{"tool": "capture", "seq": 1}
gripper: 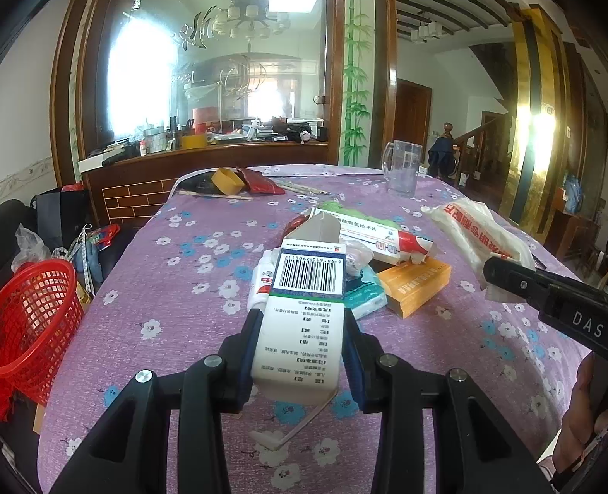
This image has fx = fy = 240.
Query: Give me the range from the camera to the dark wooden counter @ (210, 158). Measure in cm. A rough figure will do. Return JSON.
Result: {"estimate_cm": 82}
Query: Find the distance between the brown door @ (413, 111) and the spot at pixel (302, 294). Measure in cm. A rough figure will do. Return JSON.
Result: {"estimate_cm": 520}
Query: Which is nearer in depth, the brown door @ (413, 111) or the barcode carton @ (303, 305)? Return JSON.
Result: {"estimate": "barcode carton"}
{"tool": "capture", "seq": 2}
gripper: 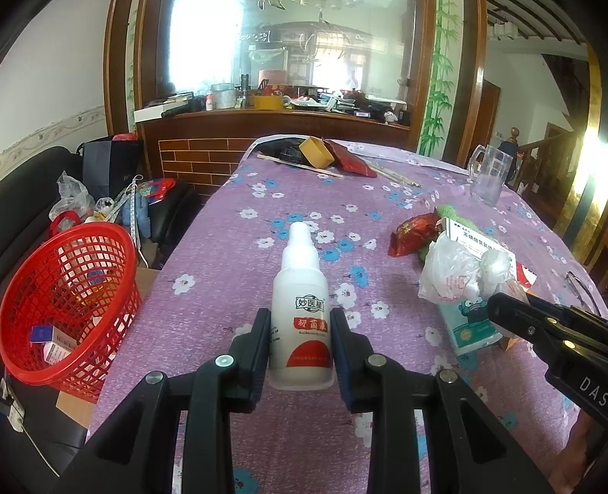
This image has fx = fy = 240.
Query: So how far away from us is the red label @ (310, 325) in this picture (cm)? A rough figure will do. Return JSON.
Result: {"estimate_cm": 10}
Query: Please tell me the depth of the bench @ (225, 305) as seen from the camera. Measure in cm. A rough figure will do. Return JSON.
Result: {"estimate_cm": 19}
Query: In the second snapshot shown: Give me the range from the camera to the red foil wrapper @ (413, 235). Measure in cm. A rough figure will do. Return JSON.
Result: {"estimate_cm": 25}
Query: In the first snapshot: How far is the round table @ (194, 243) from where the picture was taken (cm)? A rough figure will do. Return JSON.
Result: {"estimate_cm": 33}
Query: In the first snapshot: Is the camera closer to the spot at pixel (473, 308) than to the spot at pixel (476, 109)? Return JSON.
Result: {"estimate": true}
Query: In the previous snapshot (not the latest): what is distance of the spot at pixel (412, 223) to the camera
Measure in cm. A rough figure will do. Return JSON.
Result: {"estimate_cm": 43}
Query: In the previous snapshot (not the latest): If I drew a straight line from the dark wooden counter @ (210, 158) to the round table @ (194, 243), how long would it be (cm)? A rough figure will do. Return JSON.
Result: {"estimate_cm": 62}
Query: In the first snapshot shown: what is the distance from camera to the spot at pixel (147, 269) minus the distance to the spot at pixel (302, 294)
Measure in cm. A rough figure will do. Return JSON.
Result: {"estimate_cm": 16}
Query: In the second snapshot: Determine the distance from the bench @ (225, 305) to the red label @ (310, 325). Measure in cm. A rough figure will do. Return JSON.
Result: {"estimate_cm": 11}
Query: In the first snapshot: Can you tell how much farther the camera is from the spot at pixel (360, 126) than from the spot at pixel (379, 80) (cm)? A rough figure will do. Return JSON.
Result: {"estimate_cm": 16}
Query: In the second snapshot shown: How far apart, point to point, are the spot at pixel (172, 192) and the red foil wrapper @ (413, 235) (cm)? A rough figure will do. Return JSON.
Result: {"estimate_cm": 88}
